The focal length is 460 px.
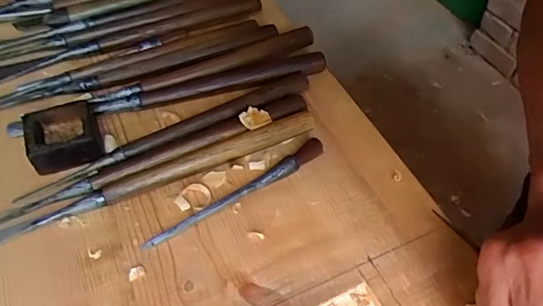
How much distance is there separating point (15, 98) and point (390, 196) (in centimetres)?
31.3

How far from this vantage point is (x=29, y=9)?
1.519 ft

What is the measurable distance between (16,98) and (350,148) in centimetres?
27.9

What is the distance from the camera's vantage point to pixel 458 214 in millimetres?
1022

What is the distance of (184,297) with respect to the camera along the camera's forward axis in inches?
11.25

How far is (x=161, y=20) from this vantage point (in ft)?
1.440

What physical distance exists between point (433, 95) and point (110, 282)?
1.137 meters

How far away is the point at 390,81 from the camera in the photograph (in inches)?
49.93

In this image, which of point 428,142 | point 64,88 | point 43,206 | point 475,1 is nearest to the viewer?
point 43,206

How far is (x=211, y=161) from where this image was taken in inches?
13.27

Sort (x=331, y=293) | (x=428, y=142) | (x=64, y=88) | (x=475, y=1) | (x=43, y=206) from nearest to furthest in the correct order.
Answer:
1. (x=331, y=293)
2. (x=43, y=206)
3. (x=64, y=88)
4. (x=428, y=142)
5. (x=475, y=1)

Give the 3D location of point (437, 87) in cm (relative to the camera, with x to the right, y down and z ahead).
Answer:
(45.8, -18.2, 127.2)

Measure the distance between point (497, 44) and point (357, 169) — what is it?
1.212 metres

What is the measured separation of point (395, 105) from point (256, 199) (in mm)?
982

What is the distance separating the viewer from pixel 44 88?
15.37 inches

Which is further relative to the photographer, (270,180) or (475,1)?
(475,1)

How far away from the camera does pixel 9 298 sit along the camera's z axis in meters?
0.283

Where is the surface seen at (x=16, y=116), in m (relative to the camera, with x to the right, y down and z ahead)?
(-0.210, -0.030, 0.380)

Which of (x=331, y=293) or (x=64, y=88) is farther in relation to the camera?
(x=64, y=88)

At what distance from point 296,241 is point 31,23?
0.338 meters

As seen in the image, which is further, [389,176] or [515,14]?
[515,14]

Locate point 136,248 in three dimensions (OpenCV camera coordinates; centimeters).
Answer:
(-9.0, 6.3, 30.6)

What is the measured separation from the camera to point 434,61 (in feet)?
4.397
